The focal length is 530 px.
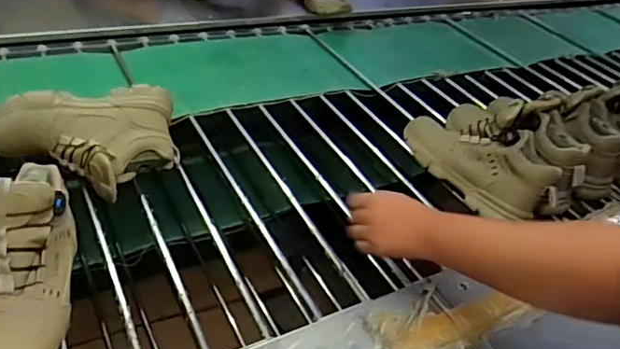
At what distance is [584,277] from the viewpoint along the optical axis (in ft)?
1.701

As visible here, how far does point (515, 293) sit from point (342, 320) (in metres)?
0.193

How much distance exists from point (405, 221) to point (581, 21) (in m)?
1.465

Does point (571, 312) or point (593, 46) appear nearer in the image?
point (571, 312)

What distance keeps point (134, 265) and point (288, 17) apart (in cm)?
74.0

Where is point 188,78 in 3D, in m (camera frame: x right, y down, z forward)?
(-0.250, -0.196, 1.069)

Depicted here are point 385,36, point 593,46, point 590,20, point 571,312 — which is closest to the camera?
point 571,312

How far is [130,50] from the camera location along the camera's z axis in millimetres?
1110

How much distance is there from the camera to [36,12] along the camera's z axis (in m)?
1.364

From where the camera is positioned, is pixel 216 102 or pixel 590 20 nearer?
pixel 216 102

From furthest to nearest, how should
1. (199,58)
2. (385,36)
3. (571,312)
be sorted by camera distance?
(385,36) > (199,58) > (571,312)

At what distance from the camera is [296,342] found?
1.919ft

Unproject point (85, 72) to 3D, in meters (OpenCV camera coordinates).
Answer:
(-0.448, -0.204, 1.030)

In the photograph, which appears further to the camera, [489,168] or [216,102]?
[216,102]

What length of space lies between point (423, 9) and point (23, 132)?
1.192m

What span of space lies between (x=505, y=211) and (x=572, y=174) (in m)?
0.129

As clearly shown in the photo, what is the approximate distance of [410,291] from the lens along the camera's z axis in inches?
26.48

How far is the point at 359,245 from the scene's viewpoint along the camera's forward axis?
0.695 meters

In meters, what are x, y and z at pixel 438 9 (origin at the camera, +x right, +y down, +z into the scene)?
(0.390, -0.503, 1.605)

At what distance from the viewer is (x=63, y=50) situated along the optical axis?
1062mm

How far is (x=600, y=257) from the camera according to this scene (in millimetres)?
503

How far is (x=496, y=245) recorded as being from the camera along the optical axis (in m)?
0.586

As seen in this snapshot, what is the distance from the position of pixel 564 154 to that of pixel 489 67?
1.940ft
